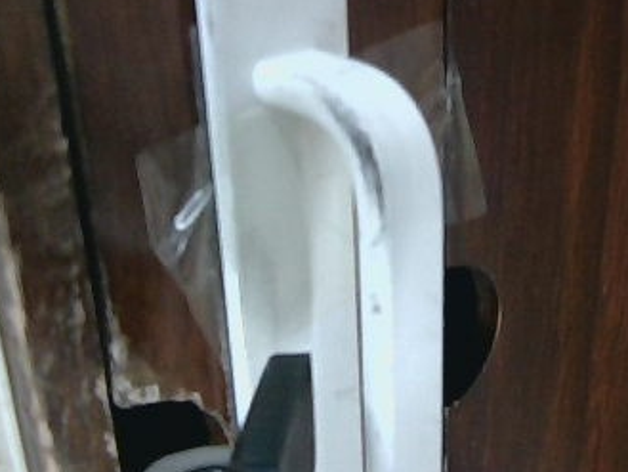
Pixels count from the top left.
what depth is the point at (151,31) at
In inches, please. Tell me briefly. The depth of the point at (151,31) is 5.4 in.
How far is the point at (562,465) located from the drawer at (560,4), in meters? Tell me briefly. Taking depth into account, the point at (562,465) and the drawer at (560,4) are 0.141 m apart.
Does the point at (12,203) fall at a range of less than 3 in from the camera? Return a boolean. False
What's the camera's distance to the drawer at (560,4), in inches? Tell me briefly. The estimated depth of the drawer at (560,4) from the camera is 7.8 in.
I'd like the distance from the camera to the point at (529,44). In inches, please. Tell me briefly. In camera coordinates, the point at (529,44) has a depth of 7.7 in.
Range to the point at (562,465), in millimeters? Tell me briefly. In camera coordinates, the point at (562,465) has a depth of 267 mm.
